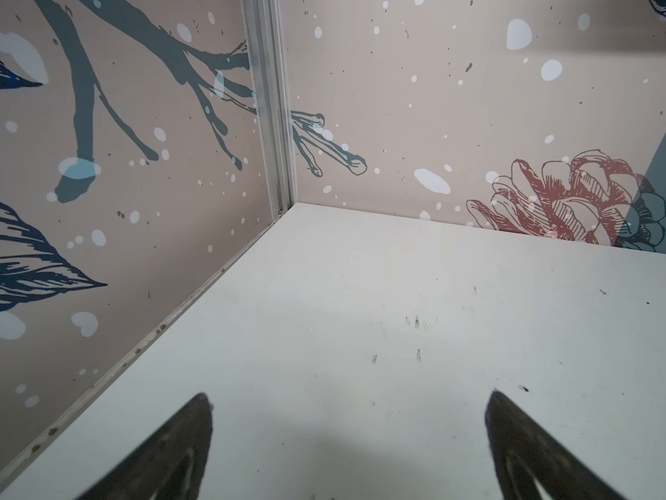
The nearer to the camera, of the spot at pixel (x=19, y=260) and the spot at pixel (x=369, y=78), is the spot at pixel (x=19, y=260).
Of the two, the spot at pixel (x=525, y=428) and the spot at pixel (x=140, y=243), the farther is the spot at pixel (x=140, y=243).
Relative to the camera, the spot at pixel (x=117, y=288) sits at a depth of 300 millimeters.
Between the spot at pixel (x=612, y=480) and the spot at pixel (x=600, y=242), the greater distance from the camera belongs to the spot at pixel (x=600, y=242).
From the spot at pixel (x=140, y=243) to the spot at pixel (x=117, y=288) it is 47 millimeters.
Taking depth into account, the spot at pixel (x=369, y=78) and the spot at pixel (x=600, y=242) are 429 millimeters apart.
